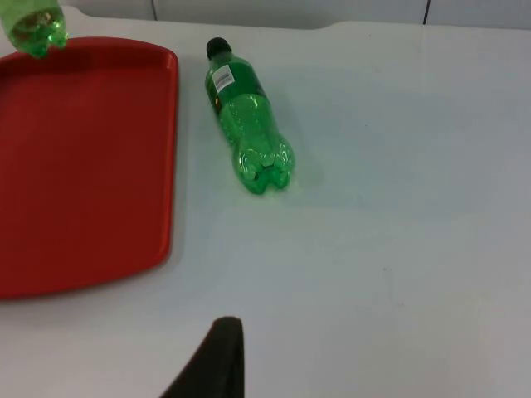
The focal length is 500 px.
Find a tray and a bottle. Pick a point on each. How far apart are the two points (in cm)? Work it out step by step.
Tray: at (89, 111), depth ≈ 61.3 cm
Bottle: at (262, 153), depth ≈ 48.6 cm
Offset in the image plane ≈ 21.9 cm
Depth offset = 61.3 - 48.6 = 12.7 cm
Total distance = √(offset in the image plane² + depth offset²) = √(21.9² + 12.7²) = 25.3 cm
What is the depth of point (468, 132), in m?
0.56
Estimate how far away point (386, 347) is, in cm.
40.5
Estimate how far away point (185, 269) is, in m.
0.46
